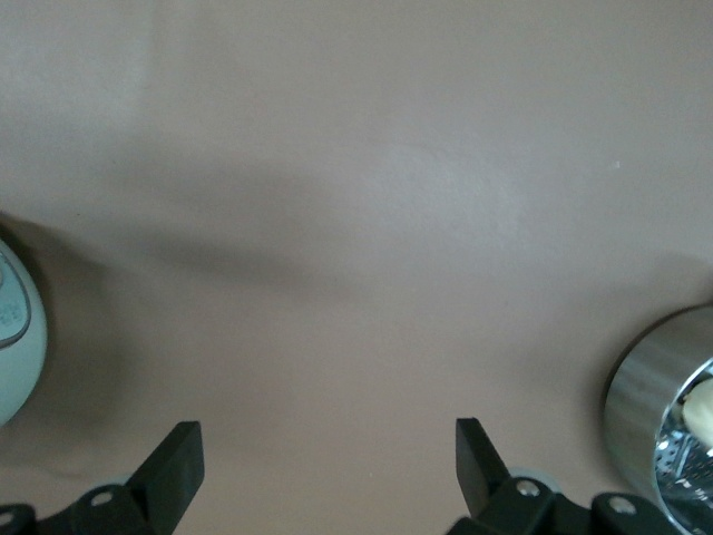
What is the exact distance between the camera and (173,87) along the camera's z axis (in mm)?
388

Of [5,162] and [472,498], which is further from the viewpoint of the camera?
[5,162]

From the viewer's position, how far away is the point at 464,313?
44.4 centimetres

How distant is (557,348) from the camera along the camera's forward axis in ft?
1.503

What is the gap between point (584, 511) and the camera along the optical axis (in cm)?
10.3

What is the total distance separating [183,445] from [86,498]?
0.032m

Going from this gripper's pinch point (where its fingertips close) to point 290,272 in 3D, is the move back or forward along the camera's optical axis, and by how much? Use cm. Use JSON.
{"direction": "forward", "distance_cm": 26.1}

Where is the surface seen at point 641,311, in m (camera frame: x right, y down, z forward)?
(0.302, 0.045, 0.457)

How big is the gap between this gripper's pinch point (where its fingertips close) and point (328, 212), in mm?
278

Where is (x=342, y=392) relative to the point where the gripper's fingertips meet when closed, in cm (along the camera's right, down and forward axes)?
(-0.7, 7.0, 28.8)

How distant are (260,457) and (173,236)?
24.8 cm

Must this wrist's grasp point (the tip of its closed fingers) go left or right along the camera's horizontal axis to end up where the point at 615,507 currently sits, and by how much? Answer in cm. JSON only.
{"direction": "right", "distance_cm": 6.7}

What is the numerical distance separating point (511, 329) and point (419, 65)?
277 mm

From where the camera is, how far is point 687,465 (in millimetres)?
491

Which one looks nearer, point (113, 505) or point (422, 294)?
point (113, 505)

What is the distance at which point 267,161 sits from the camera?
0.405 metres

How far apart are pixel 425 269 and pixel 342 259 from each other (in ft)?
0.273

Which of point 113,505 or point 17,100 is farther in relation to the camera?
point 17,100

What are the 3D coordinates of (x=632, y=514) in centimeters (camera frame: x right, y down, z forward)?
(5.8, 5.2, 9.1)

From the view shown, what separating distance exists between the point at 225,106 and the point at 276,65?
6.0 cm

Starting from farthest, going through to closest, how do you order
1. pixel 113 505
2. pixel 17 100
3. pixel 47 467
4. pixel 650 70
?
pixel 47 467 → pixel 650 70 → pixel 17 100 → pixel 113 505

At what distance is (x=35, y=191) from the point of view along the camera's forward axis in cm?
39.6

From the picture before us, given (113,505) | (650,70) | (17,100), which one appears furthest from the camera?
(650,70)

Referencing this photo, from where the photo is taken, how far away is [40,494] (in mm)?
452

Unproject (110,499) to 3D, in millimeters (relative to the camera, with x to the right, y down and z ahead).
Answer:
(-59, 55, 102)

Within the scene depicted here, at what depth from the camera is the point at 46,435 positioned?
1.446 feet

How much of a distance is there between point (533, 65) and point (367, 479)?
0.457 metres
